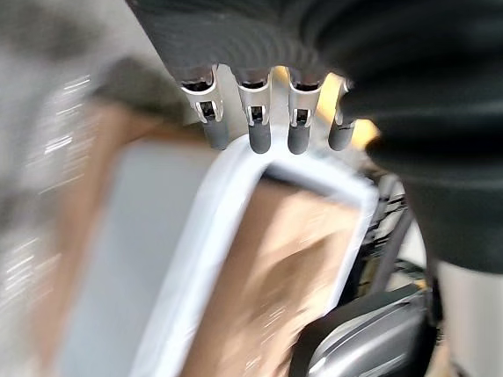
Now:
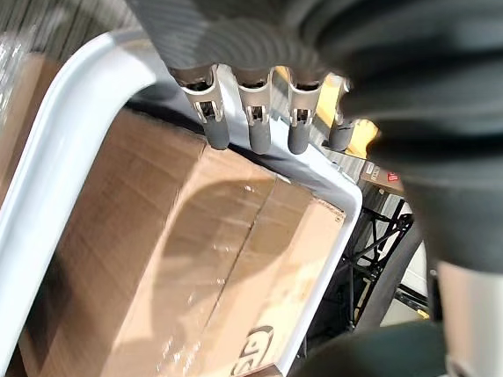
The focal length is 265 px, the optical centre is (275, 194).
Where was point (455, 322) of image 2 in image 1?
on the gripper
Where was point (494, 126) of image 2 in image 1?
on the gripper
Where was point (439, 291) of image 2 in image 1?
on the gripper
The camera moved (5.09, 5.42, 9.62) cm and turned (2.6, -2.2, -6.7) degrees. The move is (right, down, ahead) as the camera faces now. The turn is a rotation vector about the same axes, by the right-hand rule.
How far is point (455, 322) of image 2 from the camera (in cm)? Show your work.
In image 1: it moves with the camera, so can't triangulate
Depth by eye ≈ 6.7 cm
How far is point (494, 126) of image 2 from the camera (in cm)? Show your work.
In image 1: it moves with the camera, so can't triangulate
Depth by eye ≈ 4.9 cm
